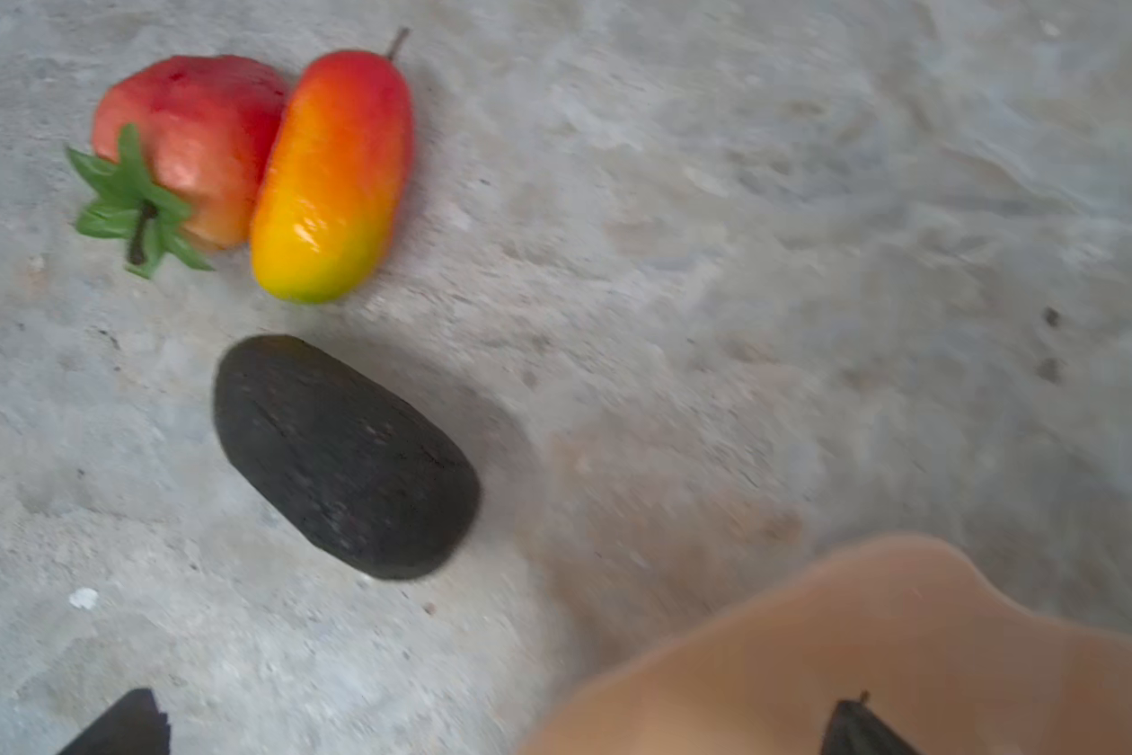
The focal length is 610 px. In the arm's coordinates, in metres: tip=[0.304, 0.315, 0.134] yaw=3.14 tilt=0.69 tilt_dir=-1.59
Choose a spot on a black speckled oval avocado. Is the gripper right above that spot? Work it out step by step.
Black speckled oval avocado: at (349, 460)
Going straight down, the gripper lands at: (510, 611)
Gap right in the picture ≈ -0.049 m
Gap up in the picture ≈ 0.046 m
Picture right, in the arm's axes = (cos(yaw), sin(yaw)) = (cos(3.14), sin(3.14)) = (-1.000, 0.002)
Picture up, in the arm's axes = (-sin(yaw), cos(yaw)) = (-0.002, -1.000)
Move = gap right · picture right + gap up · picture up = -0.049 · (-1.000, 0.002) + 0.046 · (-0.002, -1.000) = (0.049, -0.046) m
New position = tip + move = (0.304, 0.315) + (0.049, -0.046) = (0.353, 0.269) m
Distance to move = √(0.049² + (-0.046)²) = 0.067 m
Lined up (within 0.02 m)? 0.067 ≥ 0.02, so no
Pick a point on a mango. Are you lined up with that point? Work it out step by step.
Mango: at (342, 146)
Going straight down, the gripper lands at: (510, 611)
Gap right in the picture ≈ -0.056 m
Gap up in the picture ≈ 0.144 m
Picture right, in the arm's axes = (cos(yaw), sin(yaw)) = (cos(3.14), sin(3.14)) = (-1.000, 0.002)
Picture up, in the arm's axes = (-sin(yaw), cos(yaw)) = (-0.002, -1.000)
Move = gap right · picture right + gap up · picture up = -0.056 · (-1.000, 0.002) + 0.144 · (-0.002, -1.000) = (0.056, -0.144) m
New position = tip + move = (0.304, 0.315) + (0.056, -0.144) = (0.360, 0.171) m
Distance to move = √(0.056² + (-0.144)²) = 0.155 m
Lined up (within 0.02 m)? 0.155 ≥ 0.02, so no
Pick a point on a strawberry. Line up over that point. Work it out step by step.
Strawberry: at (187, 123)
Going straight down, the gripper lands at: (510, 611)
Gap right in the picture ≈ -0.108 m
Gap up in the picture ≈ 0.151 m
Picture right, in the arm's axes = (cos(yaw), sin(yaw)) = (cos(3.14), sin(3.14)) = (-1.000, 0.002)
Picture up, in the arm's axes = (-sin(yaw), cos(yaw)) = (-0.002, -1.000)
Move = gap right · picture right + gap up · picture up = -0.108 · (-1.000, 0.002) + 0.151 · (-0.002, -1.000) = (0.108, -0.151) m
New position = tip + move = (0.304, 0.315) + (0.108, -0.151) = (0.412, 0.164) m
Distance to move = √(0.108² + (-0.151)²) = 0.186 m
Lined up before moving (within 0.02 m)? 0.186 ≥ 0.02, so no
